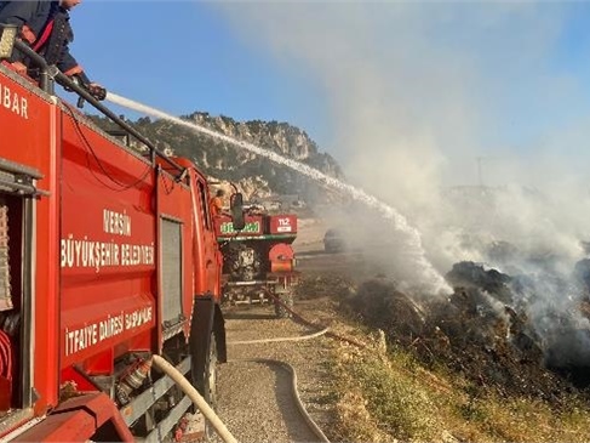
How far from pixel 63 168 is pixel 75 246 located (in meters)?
0.43

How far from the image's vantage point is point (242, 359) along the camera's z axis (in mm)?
11772

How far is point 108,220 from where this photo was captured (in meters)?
4.47

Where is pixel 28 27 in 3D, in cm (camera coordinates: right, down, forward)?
(-200, -146, 519)

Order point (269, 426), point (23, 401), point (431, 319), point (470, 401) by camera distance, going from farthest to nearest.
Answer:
point (431, 319) > point (470, 401) > point (269, 426) > point (23, 401)

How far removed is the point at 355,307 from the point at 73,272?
1458 centimetres

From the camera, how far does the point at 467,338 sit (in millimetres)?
16143

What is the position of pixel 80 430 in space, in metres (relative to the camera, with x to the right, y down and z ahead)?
(-0.96, 0.93, 3.08)

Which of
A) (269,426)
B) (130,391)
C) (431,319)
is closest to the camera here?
(130,391)

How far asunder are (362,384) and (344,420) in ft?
5.67

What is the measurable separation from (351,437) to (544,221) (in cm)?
2645

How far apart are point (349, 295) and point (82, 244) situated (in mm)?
16110

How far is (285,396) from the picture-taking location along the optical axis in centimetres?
918

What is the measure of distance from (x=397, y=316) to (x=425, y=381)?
158 inches

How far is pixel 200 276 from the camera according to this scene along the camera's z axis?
756 centimetres

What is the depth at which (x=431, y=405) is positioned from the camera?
9585 millimetres

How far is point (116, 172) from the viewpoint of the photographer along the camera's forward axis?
483 centimetres

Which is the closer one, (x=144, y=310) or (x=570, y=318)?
(x=144, y=310)

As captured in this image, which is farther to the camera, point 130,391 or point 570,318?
point 570,318

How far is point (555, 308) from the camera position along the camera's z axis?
18.6 meters

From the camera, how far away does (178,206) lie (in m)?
6.75

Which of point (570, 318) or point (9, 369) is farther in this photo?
point (570, 318)

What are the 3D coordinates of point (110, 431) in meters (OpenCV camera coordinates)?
(-0.97, 1.11, 3.62)
